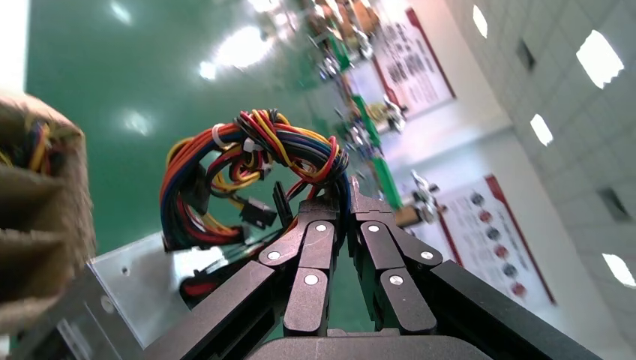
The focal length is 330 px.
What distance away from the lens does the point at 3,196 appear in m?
0.40

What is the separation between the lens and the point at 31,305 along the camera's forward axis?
34.9cm

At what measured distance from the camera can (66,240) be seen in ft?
1.38

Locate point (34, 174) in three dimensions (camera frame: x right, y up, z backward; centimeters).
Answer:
(-36.9, 1.2, -41.7)

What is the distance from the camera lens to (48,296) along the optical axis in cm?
39.9

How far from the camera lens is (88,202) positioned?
1.464ft

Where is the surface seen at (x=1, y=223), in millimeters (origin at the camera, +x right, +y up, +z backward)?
(-419, -52, -427)

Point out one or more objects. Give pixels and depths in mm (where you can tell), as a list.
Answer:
- wires [248, 161]
- box [46, 217]: 432 mm

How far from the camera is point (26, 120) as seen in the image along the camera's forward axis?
41.8 cm

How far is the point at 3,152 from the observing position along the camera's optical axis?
0.41m

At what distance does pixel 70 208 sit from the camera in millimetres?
435
